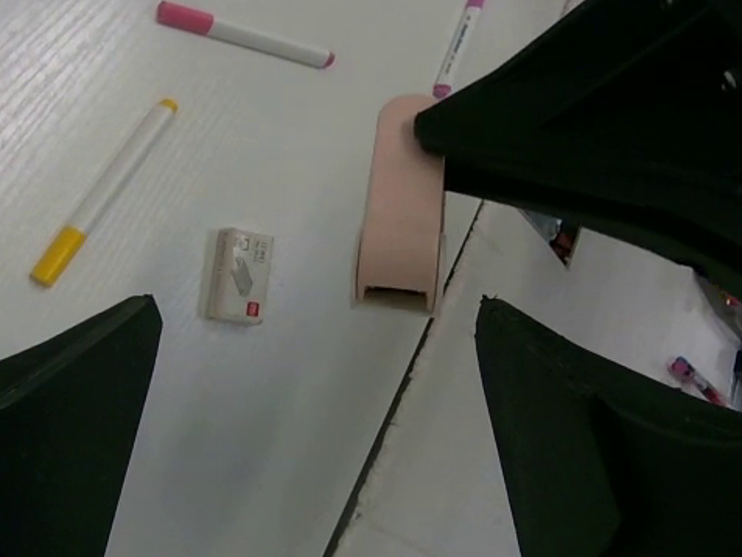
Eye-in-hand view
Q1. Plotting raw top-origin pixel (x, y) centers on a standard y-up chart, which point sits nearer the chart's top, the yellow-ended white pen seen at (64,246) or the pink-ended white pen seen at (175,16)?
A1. the yellow-ended white pen

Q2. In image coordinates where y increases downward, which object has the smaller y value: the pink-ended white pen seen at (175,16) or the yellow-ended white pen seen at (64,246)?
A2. the pink-ended white pen

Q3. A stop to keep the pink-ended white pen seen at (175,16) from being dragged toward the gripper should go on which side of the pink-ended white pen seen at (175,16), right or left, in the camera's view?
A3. right

